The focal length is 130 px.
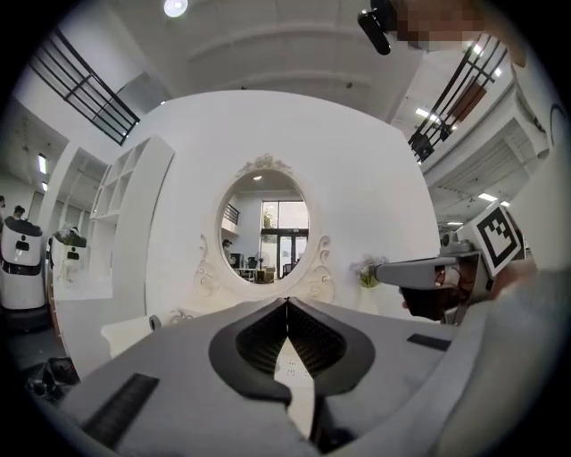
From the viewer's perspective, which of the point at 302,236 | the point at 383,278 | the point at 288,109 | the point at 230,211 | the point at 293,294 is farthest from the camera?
the point at 288,109

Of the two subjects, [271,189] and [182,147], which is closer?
[271,189]

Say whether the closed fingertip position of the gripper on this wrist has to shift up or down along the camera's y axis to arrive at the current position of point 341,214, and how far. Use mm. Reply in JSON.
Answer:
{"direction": "up", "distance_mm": 118}

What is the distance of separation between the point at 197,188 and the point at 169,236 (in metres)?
0.345

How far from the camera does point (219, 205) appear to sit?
648mm

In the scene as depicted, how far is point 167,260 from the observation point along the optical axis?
25.02 inches

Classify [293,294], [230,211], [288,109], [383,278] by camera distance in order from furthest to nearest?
1. [288,109]
2. [230,211]
3. [293,294]
4. [383,278]

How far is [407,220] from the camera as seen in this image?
0.580 m

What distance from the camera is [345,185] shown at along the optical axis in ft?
2.147

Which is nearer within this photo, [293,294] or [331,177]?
[293,294]

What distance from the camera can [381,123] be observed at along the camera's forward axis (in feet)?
2.567

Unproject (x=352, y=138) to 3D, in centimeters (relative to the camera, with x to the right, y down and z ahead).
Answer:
(44.4, -59.2, 73.8)

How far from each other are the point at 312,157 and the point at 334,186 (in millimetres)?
219

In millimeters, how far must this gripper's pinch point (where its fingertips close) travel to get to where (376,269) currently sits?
122

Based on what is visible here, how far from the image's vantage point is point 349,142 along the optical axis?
0.730 metres

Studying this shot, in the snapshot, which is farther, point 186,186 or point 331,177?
point 186,186

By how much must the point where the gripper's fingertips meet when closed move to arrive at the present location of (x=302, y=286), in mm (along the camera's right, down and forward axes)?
(61, 190, 425)

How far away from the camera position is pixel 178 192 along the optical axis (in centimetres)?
75.1

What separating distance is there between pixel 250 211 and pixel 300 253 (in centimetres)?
33.1

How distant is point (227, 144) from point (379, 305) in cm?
131.1

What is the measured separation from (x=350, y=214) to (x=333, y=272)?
0.288 m

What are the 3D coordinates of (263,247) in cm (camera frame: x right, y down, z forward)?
(-10.3, 9.2, 62.1)

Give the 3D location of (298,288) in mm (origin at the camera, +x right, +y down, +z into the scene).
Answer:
(54, 255, 534)

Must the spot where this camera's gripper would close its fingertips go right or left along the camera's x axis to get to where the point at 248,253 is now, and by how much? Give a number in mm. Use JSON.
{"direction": "left", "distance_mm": 186}

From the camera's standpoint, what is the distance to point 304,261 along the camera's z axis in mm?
551

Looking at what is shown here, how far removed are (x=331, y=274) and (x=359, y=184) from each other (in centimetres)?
49.0

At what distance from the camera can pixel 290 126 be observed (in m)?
0.803
